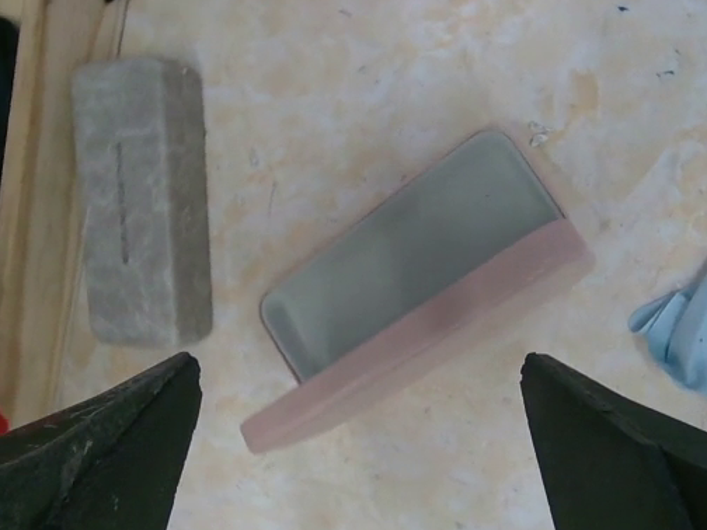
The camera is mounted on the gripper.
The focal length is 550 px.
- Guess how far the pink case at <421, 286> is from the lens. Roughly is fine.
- 0.28 m
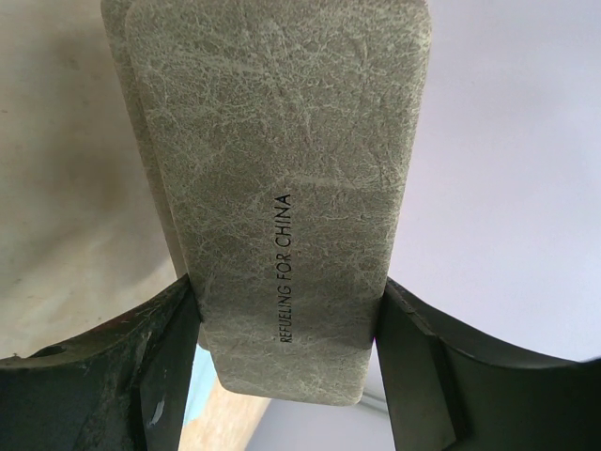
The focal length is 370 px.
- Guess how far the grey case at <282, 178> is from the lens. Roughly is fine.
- 0.09 m
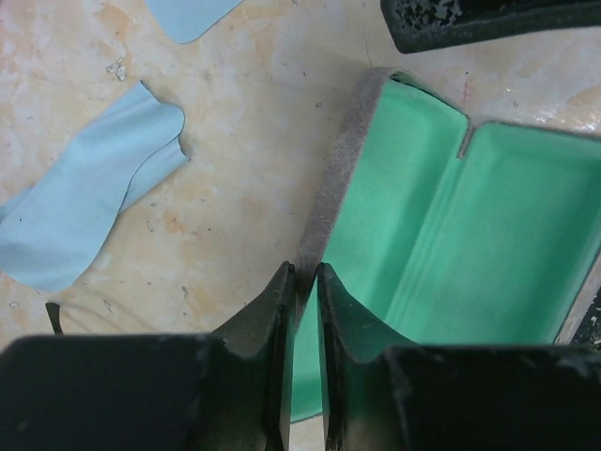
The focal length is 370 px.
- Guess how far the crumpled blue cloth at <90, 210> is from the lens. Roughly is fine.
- 0.21 m
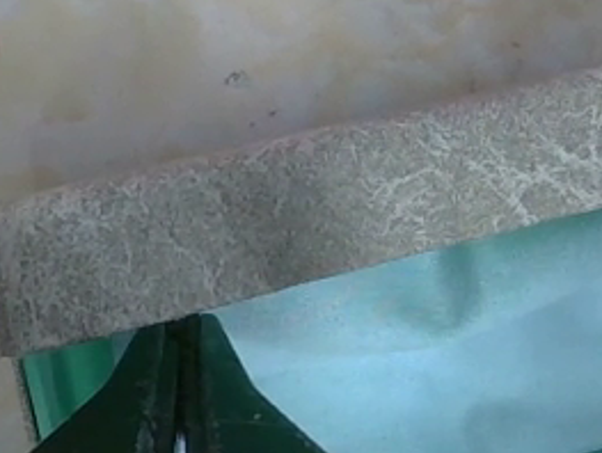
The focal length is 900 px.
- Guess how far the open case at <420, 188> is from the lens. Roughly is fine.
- 0.11 m
